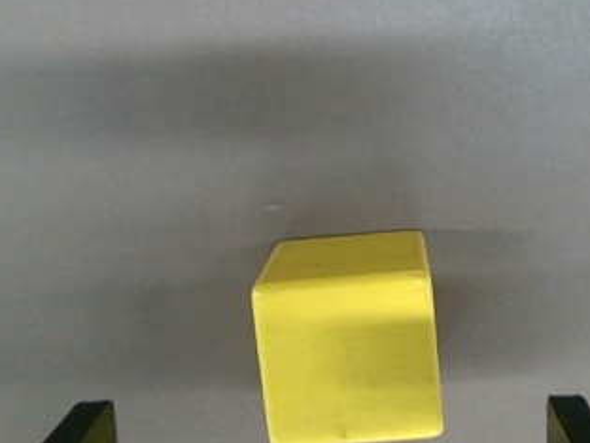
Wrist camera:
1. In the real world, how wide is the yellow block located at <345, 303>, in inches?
Looks like 2.0 in.
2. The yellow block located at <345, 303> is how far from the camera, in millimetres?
206 mm.
